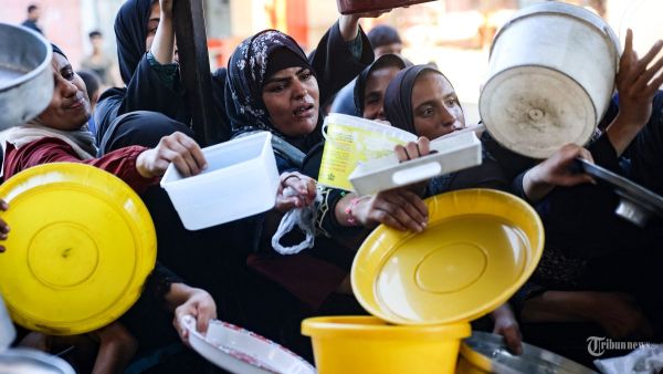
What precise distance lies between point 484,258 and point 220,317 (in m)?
0.85

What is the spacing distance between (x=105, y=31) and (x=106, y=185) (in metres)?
9.56

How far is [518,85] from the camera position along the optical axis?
209 cm

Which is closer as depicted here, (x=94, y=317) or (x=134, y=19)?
(x=94, y=317)

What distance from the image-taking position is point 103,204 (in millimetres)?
2229

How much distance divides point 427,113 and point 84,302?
3.95 feet

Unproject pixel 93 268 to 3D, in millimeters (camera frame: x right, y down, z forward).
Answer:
(-617, 211, 2223)

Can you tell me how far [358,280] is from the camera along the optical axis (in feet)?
7.08

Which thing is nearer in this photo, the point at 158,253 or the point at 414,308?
the point at 414,308

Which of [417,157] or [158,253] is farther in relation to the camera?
[158,253]

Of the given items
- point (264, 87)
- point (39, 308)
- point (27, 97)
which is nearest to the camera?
point (27, 97)

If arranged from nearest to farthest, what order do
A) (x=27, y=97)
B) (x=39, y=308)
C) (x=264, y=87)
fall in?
(x=27, y=97) → (x=39, y=308) → (x=264, y=87)

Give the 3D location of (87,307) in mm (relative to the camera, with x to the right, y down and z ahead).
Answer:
(-634, 312, 2230)

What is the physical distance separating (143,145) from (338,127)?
63 centimetres

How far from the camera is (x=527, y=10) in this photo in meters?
2.17

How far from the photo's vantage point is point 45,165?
2236mm

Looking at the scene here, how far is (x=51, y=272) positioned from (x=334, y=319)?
2.44 feet

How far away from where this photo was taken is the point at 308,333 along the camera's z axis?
2.05 meters

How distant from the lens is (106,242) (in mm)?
2225

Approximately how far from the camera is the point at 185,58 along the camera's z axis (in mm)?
2717

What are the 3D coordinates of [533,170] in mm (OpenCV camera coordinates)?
(514, -41, 2188)

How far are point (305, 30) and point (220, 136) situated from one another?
9435 millimetres

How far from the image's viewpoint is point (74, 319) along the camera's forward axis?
2.23 meters
